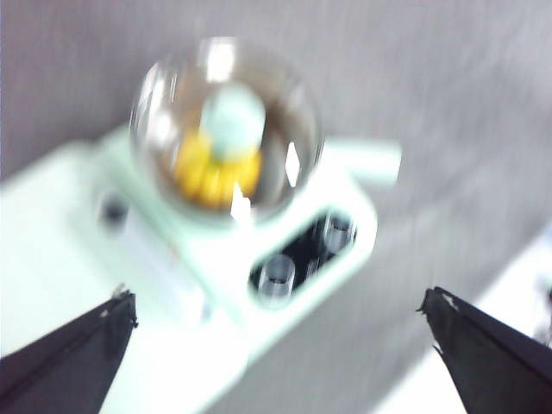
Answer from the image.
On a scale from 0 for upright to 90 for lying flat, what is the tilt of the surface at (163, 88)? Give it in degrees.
82°

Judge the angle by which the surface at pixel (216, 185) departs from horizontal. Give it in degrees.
11°

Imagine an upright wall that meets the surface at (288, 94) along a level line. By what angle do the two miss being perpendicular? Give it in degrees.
23°

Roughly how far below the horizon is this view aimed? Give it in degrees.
74°

